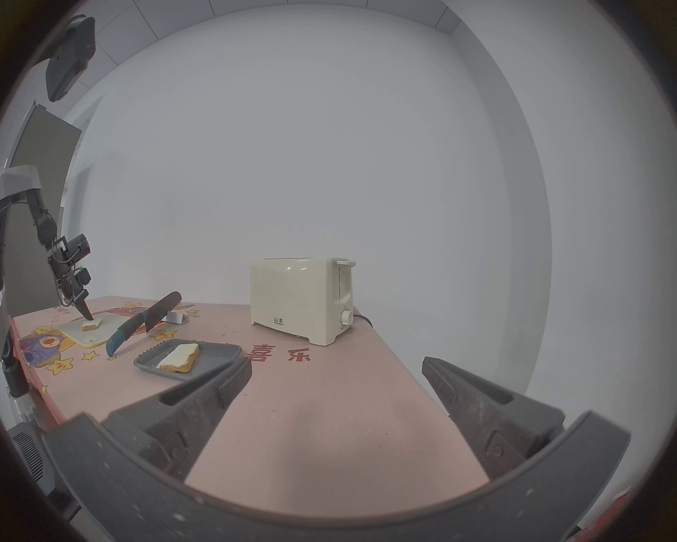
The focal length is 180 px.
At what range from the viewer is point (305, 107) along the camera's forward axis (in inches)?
23.52

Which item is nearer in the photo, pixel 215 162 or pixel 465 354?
pixel 215 162

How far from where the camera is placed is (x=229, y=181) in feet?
1.925

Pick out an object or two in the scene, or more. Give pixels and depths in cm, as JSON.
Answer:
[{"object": "cream toaster", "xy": [298, 299], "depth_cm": 33.9}, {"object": "dark grey plate", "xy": [211, 353], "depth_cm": 25.6}]

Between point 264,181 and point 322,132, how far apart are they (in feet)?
0.988

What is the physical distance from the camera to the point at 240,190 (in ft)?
1.948

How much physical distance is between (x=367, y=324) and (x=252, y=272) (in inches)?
11.84

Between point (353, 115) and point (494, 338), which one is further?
point (494, 338)

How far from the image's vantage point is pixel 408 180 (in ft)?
2.174

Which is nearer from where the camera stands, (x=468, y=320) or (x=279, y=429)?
(x=279, y=429)

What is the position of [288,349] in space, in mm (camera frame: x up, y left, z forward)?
(-139, 87, 304)

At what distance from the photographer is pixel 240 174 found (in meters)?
0.590

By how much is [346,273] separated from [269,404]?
280 millimetres

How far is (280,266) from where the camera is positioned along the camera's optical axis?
359 mm

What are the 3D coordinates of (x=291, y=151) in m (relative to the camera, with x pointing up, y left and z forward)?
(0.451, 0.172, 0.605)

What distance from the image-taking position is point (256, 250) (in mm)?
610

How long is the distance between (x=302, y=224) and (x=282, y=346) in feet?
1.413

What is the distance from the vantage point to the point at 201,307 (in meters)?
0.528
